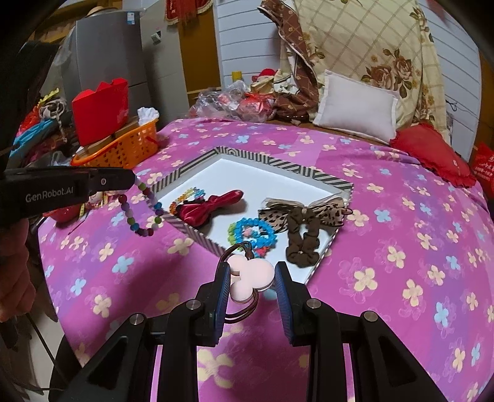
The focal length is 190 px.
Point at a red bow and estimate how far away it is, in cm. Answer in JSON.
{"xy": [212, 205], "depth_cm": 29.6}
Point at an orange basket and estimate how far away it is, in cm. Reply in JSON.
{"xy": [123, 151], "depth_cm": 46.0}
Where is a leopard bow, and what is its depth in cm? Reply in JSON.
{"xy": [324, 213], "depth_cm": 25.4}
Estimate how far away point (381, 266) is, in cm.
21.6
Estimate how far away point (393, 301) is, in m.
0.174
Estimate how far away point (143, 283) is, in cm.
22.7
